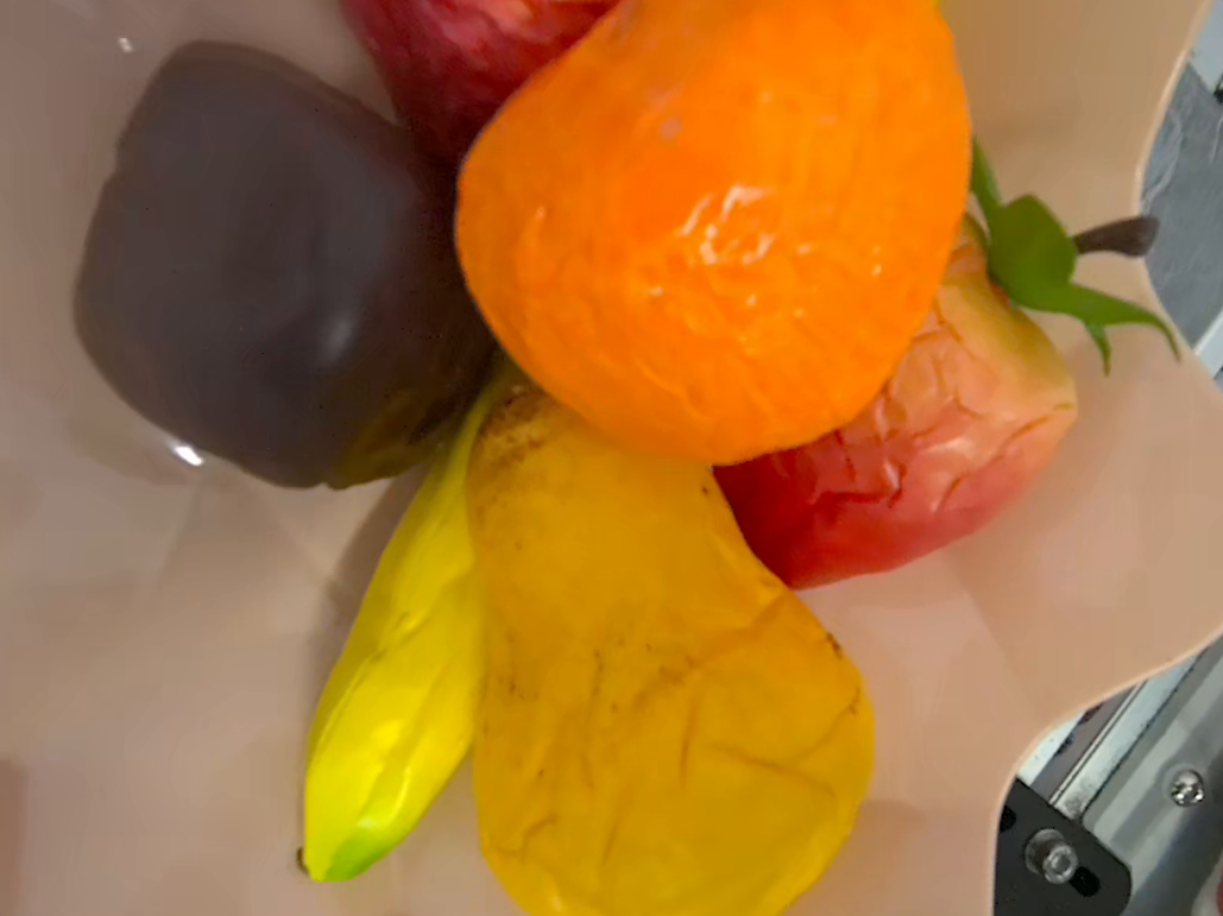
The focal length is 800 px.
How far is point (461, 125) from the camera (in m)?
0.11
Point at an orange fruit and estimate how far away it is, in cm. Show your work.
Location: (713, 184)
Edge pixels: (592, 27), (901, 359)
Size in the image = √((901 − 592)² + (359 − 27)²) = 454 px
Actual size ≈ 4.7 cm
Depth = focal length × actual size / size in the image = 800 × 4.7 / 454 = 8.3 cm
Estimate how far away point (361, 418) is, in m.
0.11
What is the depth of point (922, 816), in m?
0.14
